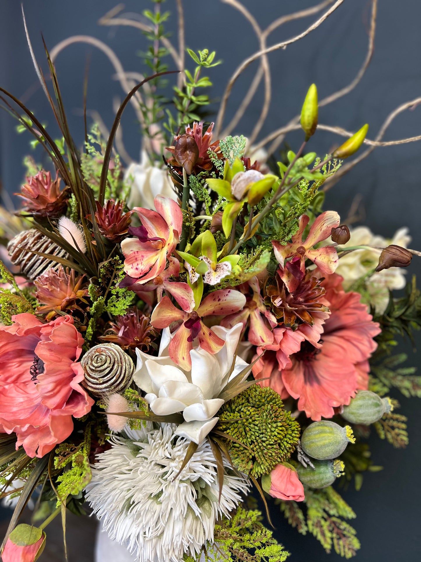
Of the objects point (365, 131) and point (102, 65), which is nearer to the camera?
point (365, 131)

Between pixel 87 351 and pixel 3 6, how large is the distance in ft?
5.02

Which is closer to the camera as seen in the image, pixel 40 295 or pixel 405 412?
pixel 40 295

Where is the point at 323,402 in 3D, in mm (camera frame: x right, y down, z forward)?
(150, 161, 487)

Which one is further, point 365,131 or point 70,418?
point 70,418

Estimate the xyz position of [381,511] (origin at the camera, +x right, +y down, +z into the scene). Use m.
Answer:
(0.32, 0.43, 0.69)

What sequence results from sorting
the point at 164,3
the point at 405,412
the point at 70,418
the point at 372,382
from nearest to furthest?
the point at 70,418 → the point at 372,382 → the point at 405,412 → the point at 164,3

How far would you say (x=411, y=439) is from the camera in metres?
0.73

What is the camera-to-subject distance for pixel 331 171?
15.8 inches

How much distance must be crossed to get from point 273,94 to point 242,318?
28.7 inches

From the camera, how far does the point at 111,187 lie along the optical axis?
0.56 meters

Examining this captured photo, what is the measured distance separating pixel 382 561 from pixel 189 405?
536mm

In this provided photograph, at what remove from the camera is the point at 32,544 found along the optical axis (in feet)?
1.33

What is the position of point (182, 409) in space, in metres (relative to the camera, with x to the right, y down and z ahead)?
(-0.03, 0.14, 0.41)

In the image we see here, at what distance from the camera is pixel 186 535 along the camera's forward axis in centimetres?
42

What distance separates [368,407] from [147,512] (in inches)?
11.9

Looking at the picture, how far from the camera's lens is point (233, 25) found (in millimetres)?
962

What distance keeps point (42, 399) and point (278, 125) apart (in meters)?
0.84

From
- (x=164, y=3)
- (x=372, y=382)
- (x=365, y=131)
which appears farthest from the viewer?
(x=164, y=3)

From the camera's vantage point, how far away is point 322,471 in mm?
465

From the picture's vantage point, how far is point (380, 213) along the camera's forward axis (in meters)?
0.85

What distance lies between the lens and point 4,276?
466 mm

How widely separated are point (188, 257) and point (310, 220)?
0.27 meters
